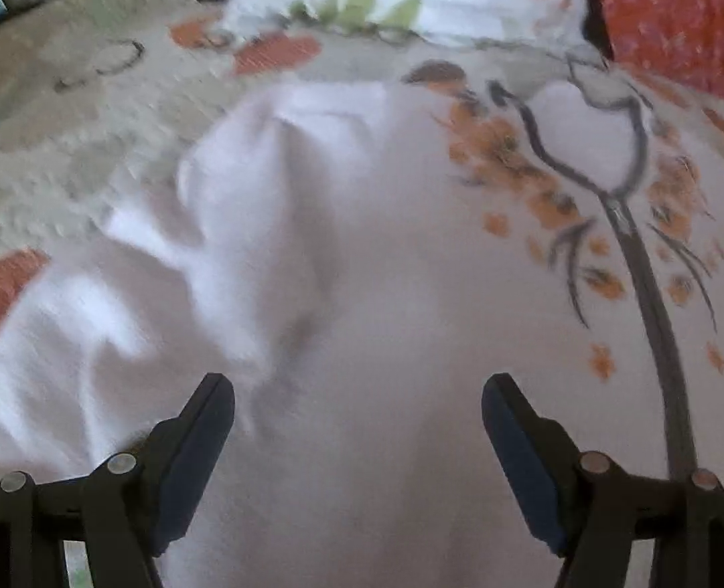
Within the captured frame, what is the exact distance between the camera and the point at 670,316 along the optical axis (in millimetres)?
183

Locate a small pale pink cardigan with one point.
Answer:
[431, 289]

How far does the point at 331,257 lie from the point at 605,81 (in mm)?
371

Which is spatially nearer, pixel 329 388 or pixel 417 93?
pixel 329 388

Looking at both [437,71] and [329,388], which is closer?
[329,388]

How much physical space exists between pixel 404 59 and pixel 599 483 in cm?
37.4

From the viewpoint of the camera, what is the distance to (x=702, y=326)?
0.581 feet

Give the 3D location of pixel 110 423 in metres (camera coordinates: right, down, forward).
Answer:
(-0.106, 0.057, 0.145)

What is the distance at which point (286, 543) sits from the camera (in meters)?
0.128

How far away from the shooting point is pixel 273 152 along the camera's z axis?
10.29 inches

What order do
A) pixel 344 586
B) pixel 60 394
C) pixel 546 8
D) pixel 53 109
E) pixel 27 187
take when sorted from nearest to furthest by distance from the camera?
pixel 344 586, pixel 60 394, pixel 27 187, pixel 53 109, pixel 546 8

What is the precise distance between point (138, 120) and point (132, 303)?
0.179 meters

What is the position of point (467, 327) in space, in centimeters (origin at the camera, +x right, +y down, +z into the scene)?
(4.9, 1.6, 18.9)

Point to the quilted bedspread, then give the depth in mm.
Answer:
[49,142], 252 mm

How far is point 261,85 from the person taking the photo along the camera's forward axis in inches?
12.08

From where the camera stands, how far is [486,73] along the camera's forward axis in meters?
0.332

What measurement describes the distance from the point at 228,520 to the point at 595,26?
0.627 metres

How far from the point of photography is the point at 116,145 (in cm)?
25.3

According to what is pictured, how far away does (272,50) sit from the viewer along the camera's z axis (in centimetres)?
33.8
